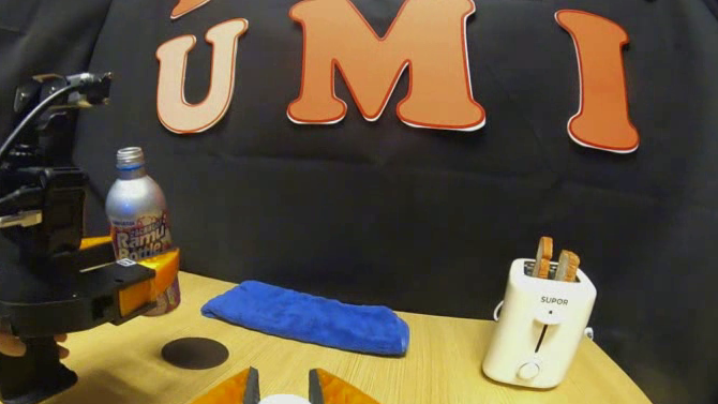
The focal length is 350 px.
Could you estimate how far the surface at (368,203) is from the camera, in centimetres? 62.4 centimetres
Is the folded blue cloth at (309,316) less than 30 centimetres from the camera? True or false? false
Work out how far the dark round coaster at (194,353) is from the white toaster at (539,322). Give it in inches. 18.0 inches
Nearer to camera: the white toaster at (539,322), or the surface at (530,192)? the white toaster at (539,322)
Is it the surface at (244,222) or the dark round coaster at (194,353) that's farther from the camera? the surface at (244,222)
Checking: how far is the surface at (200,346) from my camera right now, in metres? 0.416 metres
